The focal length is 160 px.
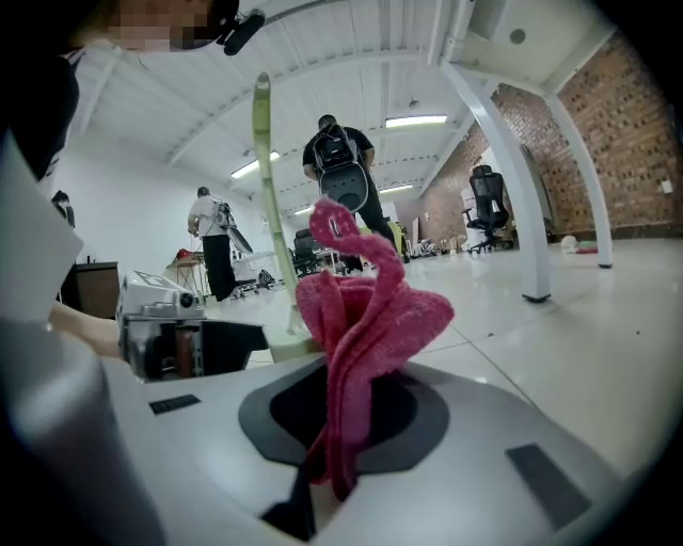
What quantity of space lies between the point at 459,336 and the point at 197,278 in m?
3.641

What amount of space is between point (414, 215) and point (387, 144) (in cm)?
386.6

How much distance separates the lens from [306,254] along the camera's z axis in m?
3.409

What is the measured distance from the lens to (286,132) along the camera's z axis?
244.5 centimetres

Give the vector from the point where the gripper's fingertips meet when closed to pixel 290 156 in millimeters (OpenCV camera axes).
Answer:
(-1257, -2764, 3008)

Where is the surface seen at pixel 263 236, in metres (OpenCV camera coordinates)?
(-2.621, -1.188, 4.703)

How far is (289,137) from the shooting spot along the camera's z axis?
2583 millimetres

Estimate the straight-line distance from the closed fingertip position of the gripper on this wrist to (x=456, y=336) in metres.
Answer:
0.254

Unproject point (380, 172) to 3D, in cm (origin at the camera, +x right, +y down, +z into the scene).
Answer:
(112.5, -328.2, 463.0)

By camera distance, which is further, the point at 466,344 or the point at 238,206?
the point at 238,206

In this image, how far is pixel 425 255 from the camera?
4.132 meters

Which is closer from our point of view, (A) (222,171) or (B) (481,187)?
(B) (481,187)

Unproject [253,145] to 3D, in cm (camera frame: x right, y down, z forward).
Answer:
(-188.1, -261.8, 249.3)

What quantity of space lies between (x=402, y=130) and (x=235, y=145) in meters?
3.483

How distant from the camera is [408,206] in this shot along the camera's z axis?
648.0cm

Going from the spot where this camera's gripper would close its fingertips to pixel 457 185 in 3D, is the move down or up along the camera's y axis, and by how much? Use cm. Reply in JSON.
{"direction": "up", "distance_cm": 229.8}

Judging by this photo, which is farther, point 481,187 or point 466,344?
point 481,187

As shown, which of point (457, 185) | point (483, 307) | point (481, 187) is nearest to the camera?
point (483, 307)

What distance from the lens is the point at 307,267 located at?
3422 mm

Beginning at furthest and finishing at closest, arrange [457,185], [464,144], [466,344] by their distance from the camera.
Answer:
[457,185] → [464,144] → [466,344]

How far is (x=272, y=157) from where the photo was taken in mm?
2565

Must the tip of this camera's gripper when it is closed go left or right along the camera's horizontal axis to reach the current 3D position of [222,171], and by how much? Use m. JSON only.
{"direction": "left", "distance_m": 2.895}

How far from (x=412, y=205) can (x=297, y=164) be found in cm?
505.2

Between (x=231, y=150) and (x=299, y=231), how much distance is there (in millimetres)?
2346

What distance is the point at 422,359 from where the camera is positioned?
0.689ft

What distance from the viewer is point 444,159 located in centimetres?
342.4

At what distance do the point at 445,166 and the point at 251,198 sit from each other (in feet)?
19.027
